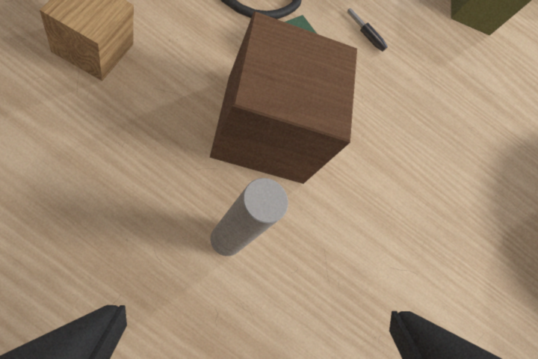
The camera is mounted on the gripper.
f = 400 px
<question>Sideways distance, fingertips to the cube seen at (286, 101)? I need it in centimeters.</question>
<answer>1.3 centimeters to the right</answer>
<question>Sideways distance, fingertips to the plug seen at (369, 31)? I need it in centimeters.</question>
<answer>8.2 centimeters to the right</answer>
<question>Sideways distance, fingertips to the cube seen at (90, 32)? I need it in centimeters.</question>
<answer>8.6 centimeters to the left</answer>
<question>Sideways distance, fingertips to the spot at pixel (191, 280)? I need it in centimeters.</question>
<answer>3.4 centimeters to the left</answer>
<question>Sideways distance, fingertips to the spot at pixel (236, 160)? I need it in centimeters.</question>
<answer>1.3 centimeters to the left</answer>
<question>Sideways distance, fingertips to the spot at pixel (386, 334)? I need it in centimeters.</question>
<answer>7.2 centimeters to the right</answer>
